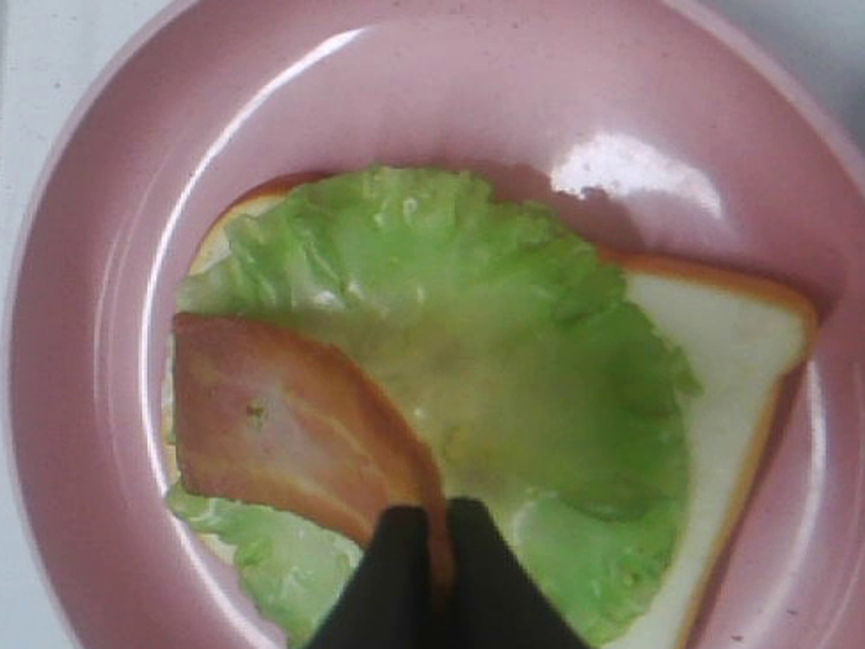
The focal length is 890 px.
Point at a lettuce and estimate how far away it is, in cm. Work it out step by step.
Pixel: (494, 324)
Edges: (287, 195), (680, 517)
Span in the image = √((680 - 287)² + (517 - 195)²) = 508 px
Physical span ≈ 10.0 cm
Distance from the camera = focal length · physical span / span in the image = 890 · 10.0 / 508 = 17.5 cm
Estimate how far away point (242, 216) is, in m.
0.19
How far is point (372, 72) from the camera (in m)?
0.20
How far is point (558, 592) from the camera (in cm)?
17.3
